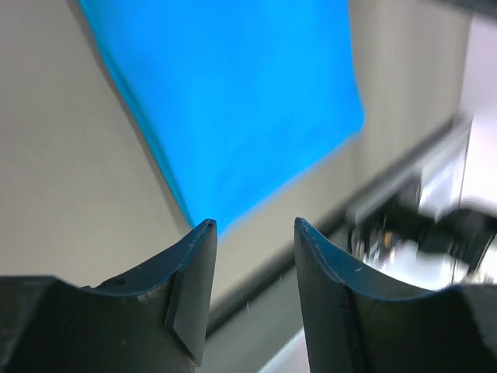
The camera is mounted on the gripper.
**Question:** Could you tell me how far to the left or right the blue cloth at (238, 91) is from the fingers? Tell me briefly.
**Answer:** Around 0.014 m left.

**Question:** After going 0.2 m forward, am I still short of the blue cloth? Write 1 for yes and 0 for no.
**Answer:** 0

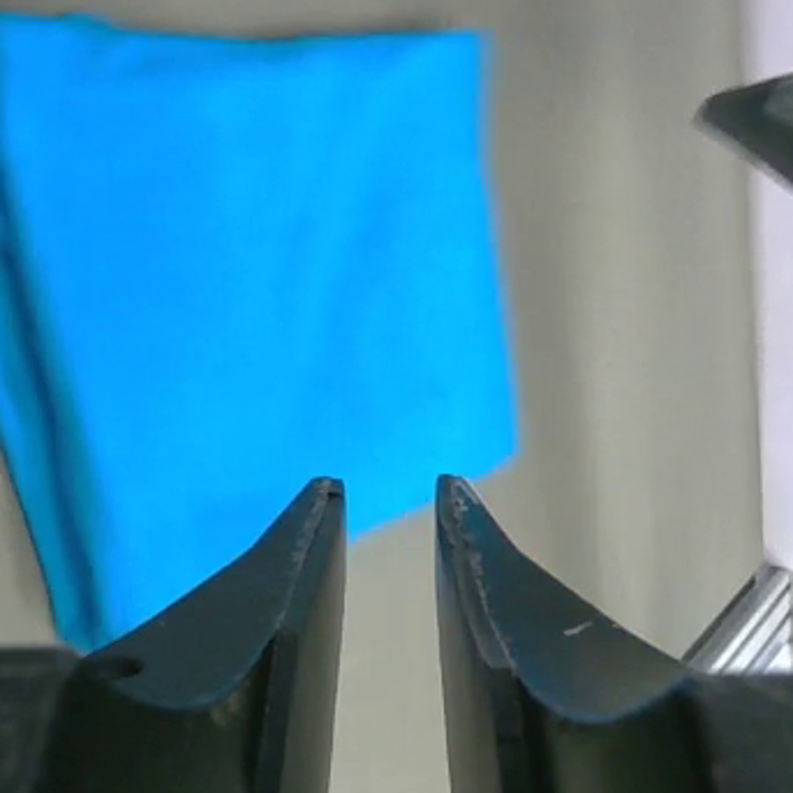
**Question:** Could you tell me how far to the left or right the blue cloth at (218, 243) is from the fingers? Tell me briefly.
**Answer:** Around 0.059 m left.

**Question:** After going 0.1 m forward, am I still short of the blue cloth? Write 1 for yes and 0 for no.
**Answer:** 1

